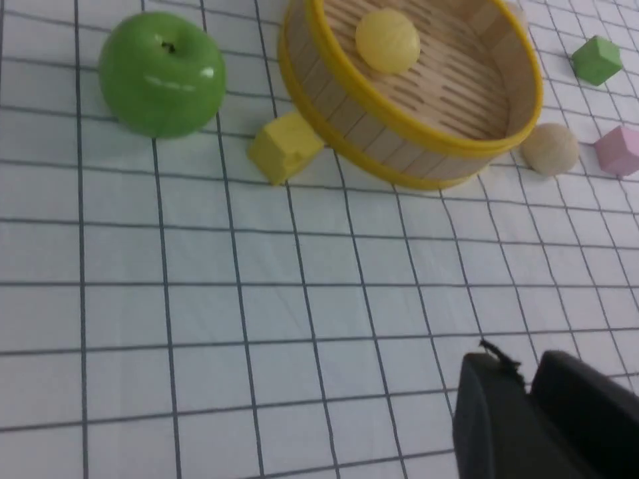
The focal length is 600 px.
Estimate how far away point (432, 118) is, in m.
0.48
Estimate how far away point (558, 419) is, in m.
0.10
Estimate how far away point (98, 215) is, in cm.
36.4
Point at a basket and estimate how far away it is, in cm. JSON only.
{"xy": [389, 126], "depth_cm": 42.0}
